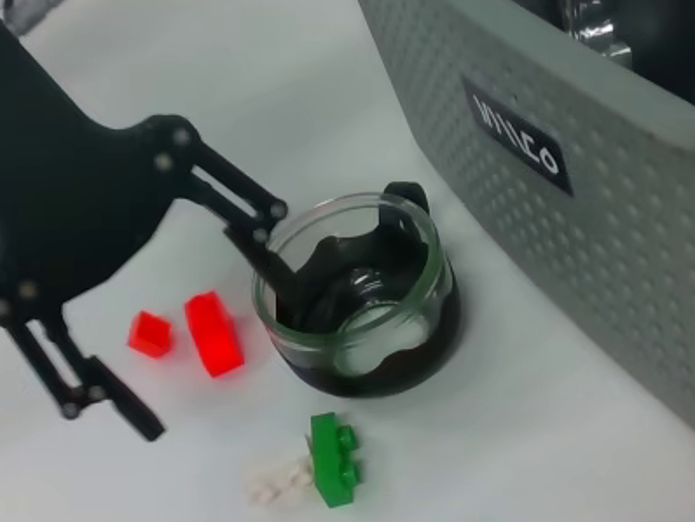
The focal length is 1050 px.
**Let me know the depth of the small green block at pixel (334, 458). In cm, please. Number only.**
37.7

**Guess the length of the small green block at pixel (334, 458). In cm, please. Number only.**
3.4

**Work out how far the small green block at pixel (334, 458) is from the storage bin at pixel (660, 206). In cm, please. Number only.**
15.8

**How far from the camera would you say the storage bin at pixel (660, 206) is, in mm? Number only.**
264

